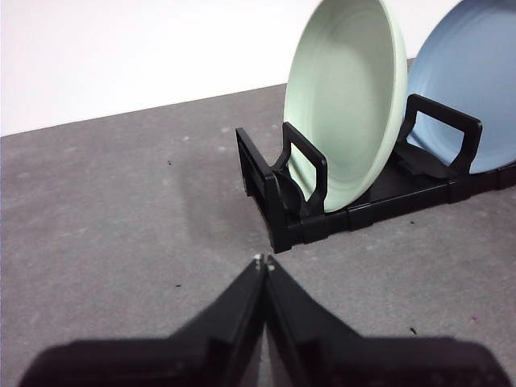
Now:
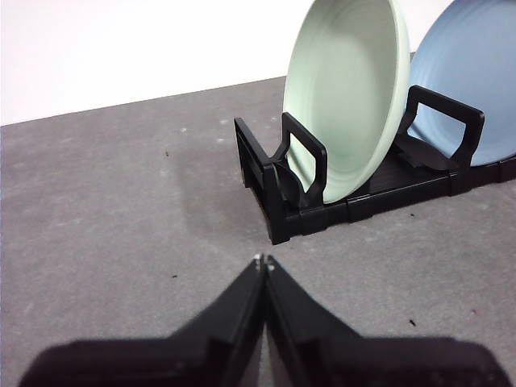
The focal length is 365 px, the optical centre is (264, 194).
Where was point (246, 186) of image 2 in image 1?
[248, 195]
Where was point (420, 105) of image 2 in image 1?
[419, 113]
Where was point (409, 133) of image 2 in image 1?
[408, 141]
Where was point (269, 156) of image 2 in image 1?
[270, 164]
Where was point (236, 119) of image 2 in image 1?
[237, 129]
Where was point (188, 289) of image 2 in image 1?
[191, 298]
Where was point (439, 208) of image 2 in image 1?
[438, 215]
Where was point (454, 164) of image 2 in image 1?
[453, 172]
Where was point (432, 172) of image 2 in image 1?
[432, 179]
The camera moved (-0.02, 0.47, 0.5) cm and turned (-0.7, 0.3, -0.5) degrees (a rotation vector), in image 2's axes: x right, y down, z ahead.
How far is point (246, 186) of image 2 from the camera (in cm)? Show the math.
Match in image 1: (248, 195)
Lens distortion: small
Corrected for the turn = (248, 195) rotated by (0.7, -0.3, 0.5) degrees = (246, 190)
Disparity in y = 190 - 186 = 4 px, too small to triangulate
Estimated depth ≈ 42.3 cm
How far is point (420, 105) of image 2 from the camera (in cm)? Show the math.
Match in image 1: (419, 113)
Lens distortion: small
Corrected for the turn = (419, 113) rotated by (0.7, -0.3, 0.5) degrees = (418, 110)
Disparity in y = 110 - 105 = 5 px, too small to triangulate
Estimated depth ≈ 43.4 cm
